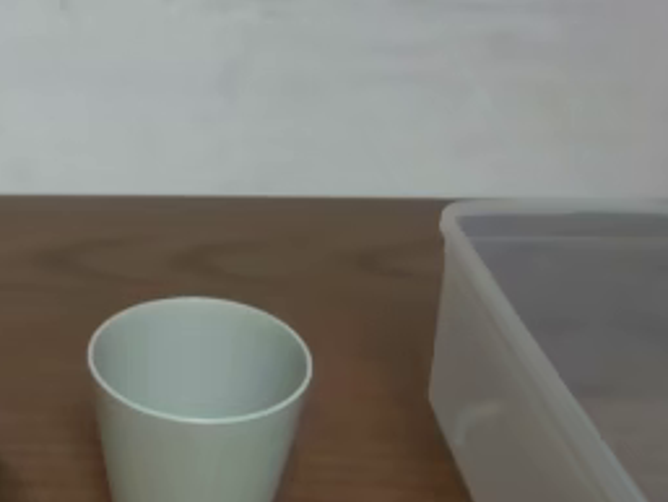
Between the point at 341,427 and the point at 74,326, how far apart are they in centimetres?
15.6

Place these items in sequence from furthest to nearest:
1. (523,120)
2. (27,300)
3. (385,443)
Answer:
(523,120) > (27,300) > (385,443)

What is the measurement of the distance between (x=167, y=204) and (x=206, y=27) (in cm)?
12.3

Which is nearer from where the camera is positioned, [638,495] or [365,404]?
[638,495]

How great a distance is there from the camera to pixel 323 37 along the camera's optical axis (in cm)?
56.6

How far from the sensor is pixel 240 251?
54.3cm

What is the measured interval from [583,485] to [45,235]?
0.38 meters

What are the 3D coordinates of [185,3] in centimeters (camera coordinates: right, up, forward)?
(-9.5, 15.5, 53.7)

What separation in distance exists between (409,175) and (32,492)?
0.38m

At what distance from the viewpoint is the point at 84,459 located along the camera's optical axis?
1.144 feet

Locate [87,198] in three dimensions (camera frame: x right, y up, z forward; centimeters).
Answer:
(-17.5, 3.7, 58.4)

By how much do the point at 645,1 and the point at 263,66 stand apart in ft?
0.82

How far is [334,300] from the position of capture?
0.50 m

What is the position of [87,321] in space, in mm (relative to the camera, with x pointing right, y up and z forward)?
(-135, -38, 447)

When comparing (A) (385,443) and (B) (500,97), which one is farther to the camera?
(B) (500,97)

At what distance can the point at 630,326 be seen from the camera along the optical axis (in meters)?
0.43

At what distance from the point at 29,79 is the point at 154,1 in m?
0.10

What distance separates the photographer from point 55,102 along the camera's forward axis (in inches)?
21.58

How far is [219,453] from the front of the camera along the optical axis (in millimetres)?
262

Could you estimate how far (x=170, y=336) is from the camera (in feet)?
1.03

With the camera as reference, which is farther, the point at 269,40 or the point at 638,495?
the point at 269,40

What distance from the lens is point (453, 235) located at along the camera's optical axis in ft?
1.20

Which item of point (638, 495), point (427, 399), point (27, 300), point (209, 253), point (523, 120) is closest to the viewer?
point (638, 495)
